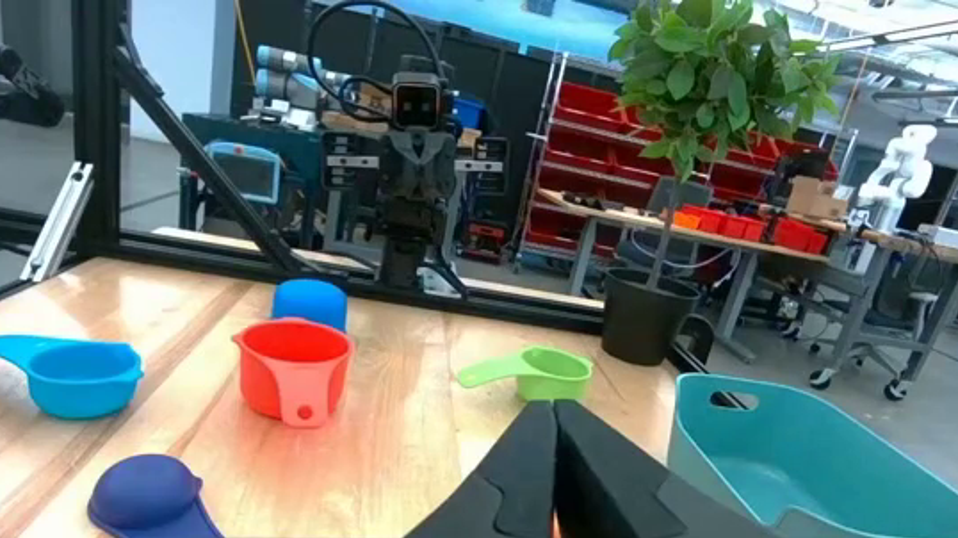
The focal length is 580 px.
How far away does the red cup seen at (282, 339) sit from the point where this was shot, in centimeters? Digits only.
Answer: 46.5
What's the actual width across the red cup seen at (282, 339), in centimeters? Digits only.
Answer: 7.6
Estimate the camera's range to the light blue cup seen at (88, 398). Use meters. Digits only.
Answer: 0.374
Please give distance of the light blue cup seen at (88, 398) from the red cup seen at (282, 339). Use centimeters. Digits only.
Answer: 13.7
